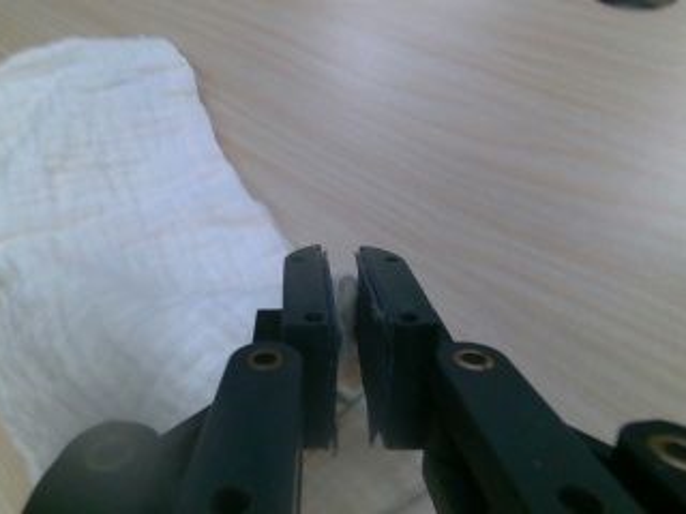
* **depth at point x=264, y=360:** 68 millimetres.
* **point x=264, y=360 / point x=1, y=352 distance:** 147 millimetres.
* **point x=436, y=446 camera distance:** 74 millimetres.
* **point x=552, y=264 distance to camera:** 186 millimetres.
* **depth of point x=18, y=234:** 178 millimetres.
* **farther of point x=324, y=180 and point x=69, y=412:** Point x=324, y=180.
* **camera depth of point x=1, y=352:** 159 millimetres.
